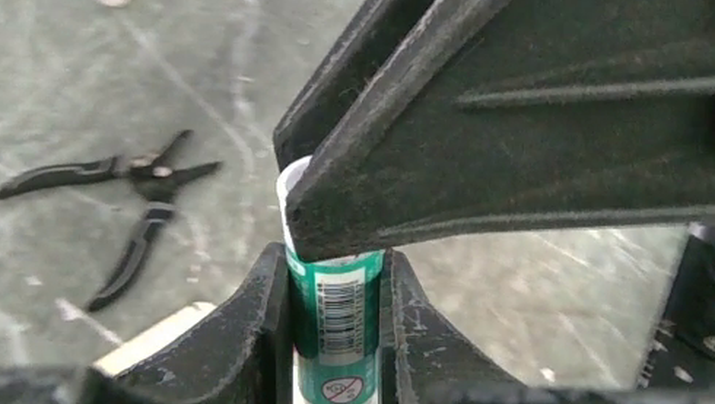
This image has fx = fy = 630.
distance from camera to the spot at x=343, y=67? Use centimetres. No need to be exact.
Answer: 11 cm.
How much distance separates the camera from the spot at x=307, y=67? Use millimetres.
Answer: 631 mm.
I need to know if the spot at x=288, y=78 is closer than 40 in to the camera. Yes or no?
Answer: Yes.
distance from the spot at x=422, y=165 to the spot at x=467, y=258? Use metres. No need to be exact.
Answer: 0.48 m.
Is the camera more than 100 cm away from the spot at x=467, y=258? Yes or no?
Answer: No.
